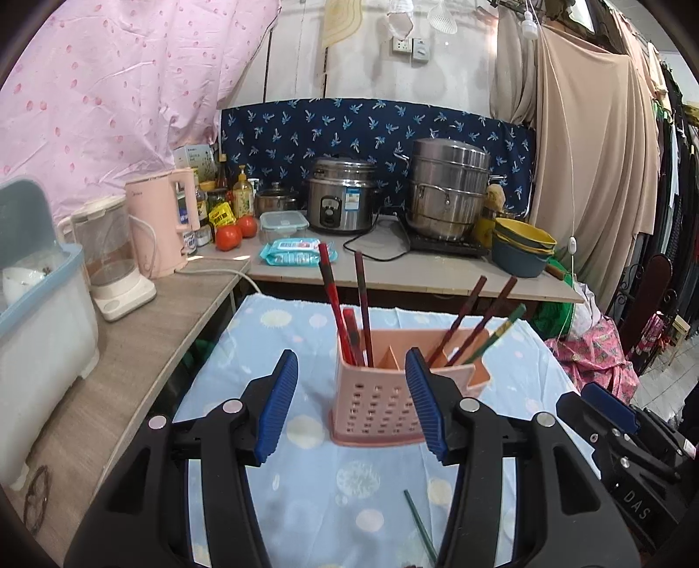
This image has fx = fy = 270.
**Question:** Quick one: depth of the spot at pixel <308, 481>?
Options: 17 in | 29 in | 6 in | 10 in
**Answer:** 10 in

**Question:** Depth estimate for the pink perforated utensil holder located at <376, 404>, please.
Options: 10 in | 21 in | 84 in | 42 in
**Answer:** 10 in

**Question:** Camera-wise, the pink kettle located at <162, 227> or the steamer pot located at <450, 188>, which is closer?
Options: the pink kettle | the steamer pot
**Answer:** the pink kettle

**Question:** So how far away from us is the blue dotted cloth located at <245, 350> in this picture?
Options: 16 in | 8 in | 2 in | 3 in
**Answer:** 16 in

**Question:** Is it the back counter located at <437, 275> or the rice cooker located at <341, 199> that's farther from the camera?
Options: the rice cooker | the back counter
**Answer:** the rice cooker

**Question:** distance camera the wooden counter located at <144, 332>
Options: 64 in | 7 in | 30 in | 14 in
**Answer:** 14 in

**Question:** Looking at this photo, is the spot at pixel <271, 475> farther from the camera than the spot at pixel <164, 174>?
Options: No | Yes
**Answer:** No

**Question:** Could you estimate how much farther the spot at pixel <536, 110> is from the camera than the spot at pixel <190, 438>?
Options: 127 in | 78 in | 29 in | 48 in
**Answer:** 29 in

